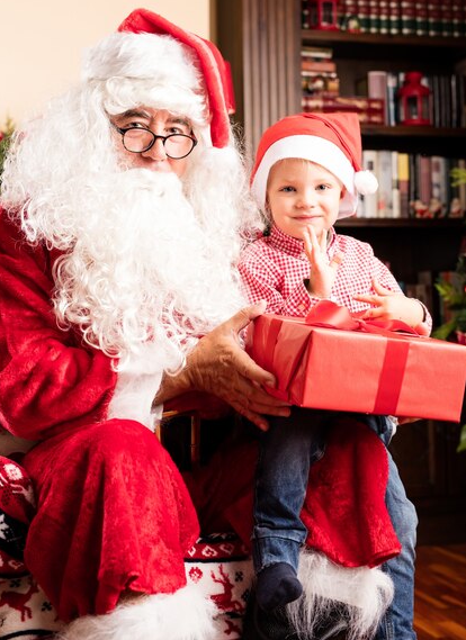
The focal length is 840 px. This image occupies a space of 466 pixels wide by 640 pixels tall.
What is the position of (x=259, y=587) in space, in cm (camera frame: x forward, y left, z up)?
(136, -4, -43)

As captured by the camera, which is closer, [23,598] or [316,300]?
[23,598]

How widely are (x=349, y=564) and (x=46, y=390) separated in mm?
604

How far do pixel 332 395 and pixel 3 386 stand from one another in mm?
576

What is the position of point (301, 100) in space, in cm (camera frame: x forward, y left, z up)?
(335, -27, 88)

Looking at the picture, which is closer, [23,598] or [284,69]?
[23,598]

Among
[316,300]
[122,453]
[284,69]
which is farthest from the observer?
[284,69]

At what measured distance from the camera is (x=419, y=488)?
344cm

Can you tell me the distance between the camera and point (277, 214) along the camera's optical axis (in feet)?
6.14

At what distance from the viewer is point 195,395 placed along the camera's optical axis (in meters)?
1.70

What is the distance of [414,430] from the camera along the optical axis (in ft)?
11.2

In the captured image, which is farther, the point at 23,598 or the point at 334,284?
the point at 334,284

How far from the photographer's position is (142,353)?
1.57 m

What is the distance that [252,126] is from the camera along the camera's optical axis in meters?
3.32

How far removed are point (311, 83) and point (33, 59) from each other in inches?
45.7

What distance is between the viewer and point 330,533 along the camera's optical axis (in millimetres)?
1477

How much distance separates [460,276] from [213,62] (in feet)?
5.51

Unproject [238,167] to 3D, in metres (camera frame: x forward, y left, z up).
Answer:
(2.04, -0.01, 0.37)

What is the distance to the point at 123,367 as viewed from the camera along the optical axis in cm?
152

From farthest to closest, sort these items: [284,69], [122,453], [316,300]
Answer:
[284,69] > [316,300] > [122,453]

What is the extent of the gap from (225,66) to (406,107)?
72.0 inches

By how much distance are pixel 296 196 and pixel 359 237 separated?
6.29ft

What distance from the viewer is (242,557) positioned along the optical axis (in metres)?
1.51
